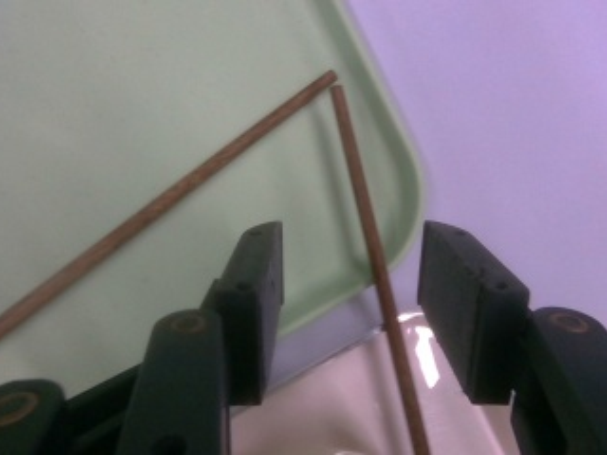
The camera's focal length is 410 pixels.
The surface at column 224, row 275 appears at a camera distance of 7.8 cm.
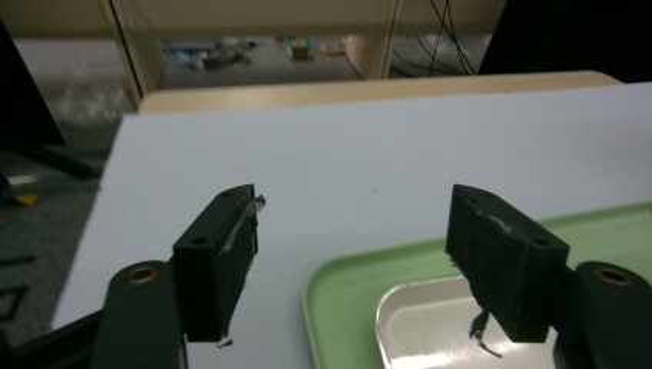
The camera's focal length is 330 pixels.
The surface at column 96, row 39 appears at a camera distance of 148.2 cm.
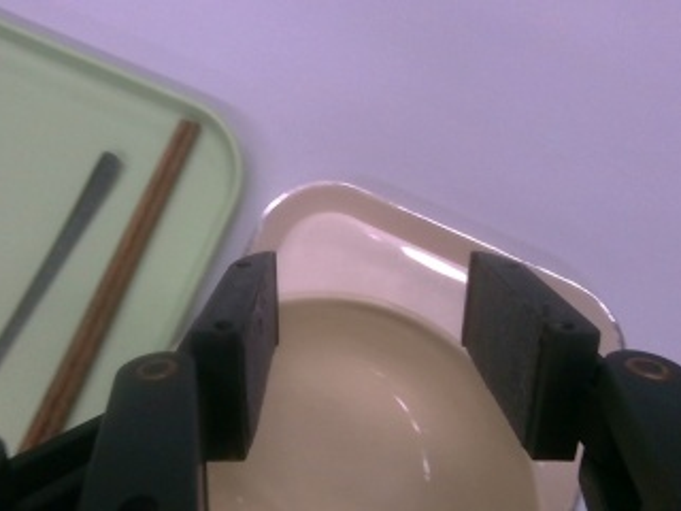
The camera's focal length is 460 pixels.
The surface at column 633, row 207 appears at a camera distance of 21.2 cm.
